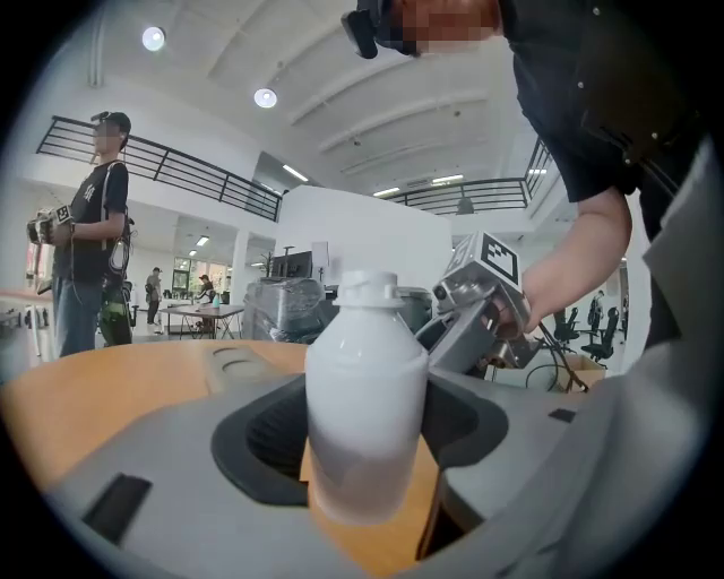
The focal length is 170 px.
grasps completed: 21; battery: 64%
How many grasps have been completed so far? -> 21 grasps
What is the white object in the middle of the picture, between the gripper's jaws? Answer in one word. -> Bottle
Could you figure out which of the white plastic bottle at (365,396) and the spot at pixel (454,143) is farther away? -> The spot at pixel (454,143)
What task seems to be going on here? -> Gripping a white bottle
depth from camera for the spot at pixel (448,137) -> 5.38 meters
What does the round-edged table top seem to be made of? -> It seems to be made of wood or a wood-look material.
